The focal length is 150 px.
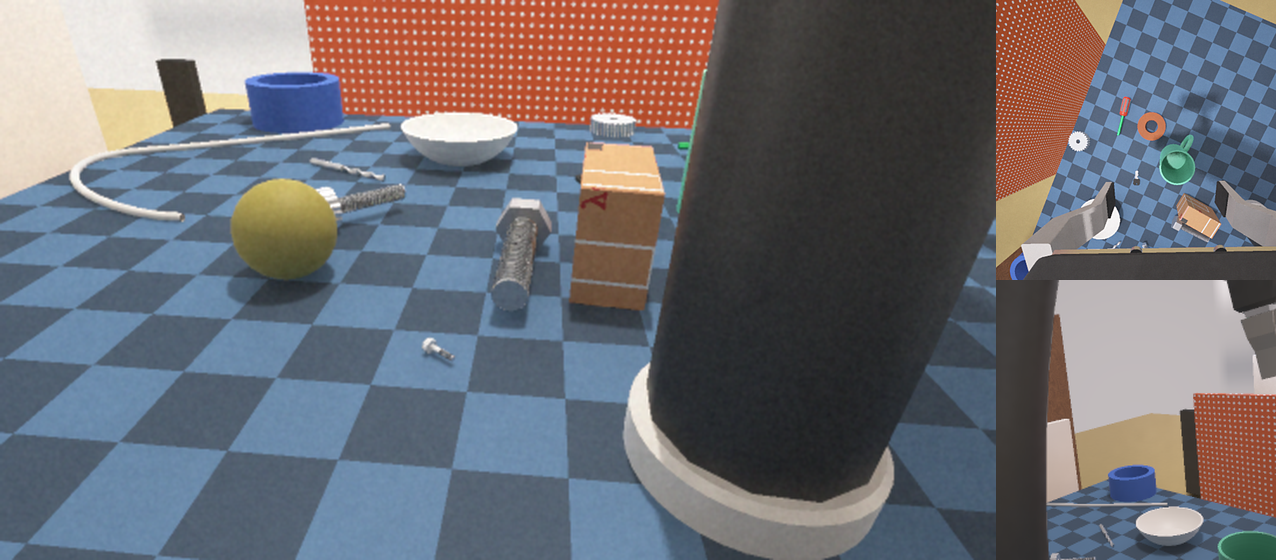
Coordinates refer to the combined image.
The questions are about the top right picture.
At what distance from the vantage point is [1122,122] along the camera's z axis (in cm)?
41.1

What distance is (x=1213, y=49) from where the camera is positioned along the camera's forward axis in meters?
0.356

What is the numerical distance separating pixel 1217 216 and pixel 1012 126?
828 millimetres

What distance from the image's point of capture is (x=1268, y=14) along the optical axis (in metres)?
1.041

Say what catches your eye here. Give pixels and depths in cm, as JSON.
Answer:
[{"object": "box", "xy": [1197, 215], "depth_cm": 33.1}, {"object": "key", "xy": [1136, 179], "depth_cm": 41.5}, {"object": "screwdriver", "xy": [1124, 111], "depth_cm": 38.9}, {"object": "gear", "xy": [1076, 142], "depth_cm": 42.3}, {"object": "bolt", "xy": [1187, 229], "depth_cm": 38.2}, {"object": "mug", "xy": [1177, 162], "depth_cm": 39.1}]

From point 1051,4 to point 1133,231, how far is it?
84.1 cm

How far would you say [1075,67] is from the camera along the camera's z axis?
0.884 m

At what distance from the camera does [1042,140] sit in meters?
0.902

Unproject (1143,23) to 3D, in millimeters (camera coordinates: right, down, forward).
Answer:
(22, -288, 381)

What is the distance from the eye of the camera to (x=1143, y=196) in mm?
419

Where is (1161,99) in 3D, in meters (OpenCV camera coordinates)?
(0.069, -0.103, 0.389)

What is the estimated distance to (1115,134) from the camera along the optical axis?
1.371ft

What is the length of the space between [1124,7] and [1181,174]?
429 mm

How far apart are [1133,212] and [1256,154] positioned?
357 millimetres

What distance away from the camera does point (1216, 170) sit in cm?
37.9
